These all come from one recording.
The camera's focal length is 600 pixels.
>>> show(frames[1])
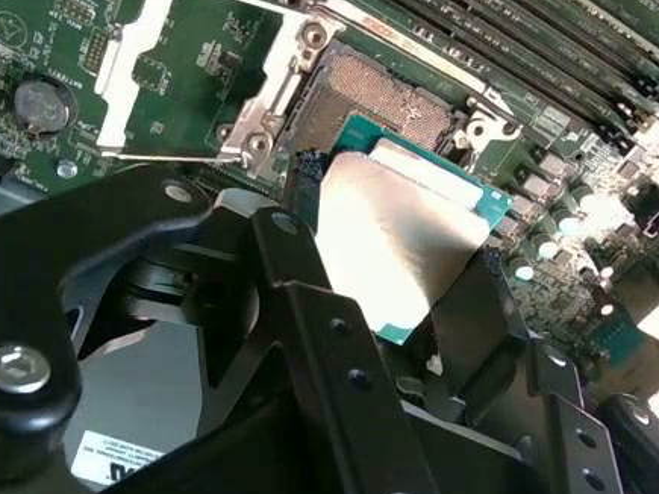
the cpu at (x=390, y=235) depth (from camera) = 14.8 cm.
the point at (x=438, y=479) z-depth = 7.9 cm.
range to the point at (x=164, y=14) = 17.1 cm.
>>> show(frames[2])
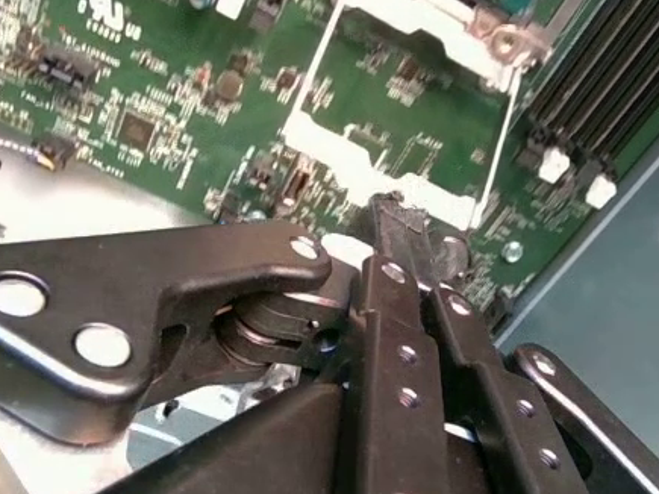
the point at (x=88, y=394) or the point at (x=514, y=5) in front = The point at (x=88, y=394).
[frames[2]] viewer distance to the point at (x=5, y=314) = 6.8 cm.
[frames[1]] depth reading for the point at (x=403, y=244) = 15.0 cm.
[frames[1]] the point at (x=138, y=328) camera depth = 10.4 cm.
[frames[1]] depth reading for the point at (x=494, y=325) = 13.3 cm.
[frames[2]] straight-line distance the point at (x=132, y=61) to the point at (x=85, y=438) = 16.2 cm.
